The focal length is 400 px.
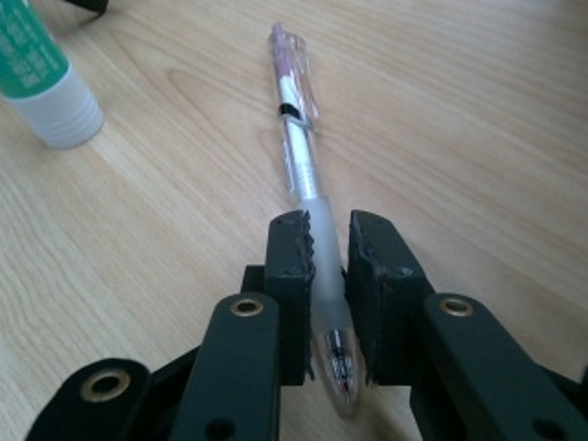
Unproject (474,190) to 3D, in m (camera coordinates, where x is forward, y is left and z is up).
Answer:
(0.124, -0.056, 0.009)

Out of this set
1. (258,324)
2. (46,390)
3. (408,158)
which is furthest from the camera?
(408,158)

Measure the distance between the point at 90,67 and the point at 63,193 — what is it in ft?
0.240

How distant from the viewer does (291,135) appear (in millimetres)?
136

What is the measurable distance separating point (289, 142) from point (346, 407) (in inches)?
3.25

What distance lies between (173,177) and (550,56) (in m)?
0.149

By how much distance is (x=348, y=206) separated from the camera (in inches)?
4.95

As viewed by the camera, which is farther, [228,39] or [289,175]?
[228,39]

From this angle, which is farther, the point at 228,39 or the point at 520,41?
the point at 228,39

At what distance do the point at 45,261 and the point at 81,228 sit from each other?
0.015 m

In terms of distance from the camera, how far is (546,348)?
0.322ft

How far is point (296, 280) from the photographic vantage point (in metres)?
0.073

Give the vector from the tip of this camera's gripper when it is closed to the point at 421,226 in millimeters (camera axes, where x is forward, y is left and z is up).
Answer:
(7, -29, 5)

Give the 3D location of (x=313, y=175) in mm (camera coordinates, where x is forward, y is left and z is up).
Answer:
(125, -6, 14)

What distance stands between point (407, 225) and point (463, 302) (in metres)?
0.053

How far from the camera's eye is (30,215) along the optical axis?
0.460ft

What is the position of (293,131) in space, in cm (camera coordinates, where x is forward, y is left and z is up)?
(13.7, 0.0, 3.1)

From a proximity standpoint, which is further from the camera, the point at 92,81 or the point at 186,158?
the point at 92,81

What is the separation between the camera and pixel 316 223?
9.9 centimetres

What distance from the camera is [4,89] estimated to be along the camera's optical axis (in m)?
0.131

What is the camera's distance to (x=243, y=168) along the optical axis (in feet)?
0.459

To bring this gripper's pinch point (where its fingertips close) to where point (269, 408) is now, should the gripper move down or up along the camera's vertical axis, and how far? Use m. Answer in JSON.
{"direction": "down", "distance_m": 0.017}

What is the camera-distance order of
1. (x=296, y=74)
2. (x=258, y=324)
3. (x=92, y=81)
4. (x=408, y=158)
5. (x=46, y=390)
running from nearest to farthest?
1. (x=258, y=324)
2. (x=46, y=390)
3. (x=408, y=158)
4. (x=296, y=74)
5. (x=92, y=81)

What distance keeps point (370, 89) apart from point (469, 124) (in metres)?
0.039

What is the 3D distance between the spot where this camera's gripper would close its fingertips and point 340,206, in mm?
18

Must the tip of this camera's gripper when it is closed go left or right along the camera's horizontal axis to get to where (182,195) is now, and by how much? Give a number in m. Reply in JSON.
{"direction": "left", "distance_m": 0.047}

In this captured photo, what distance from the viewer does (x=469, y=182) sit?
12.6 cm
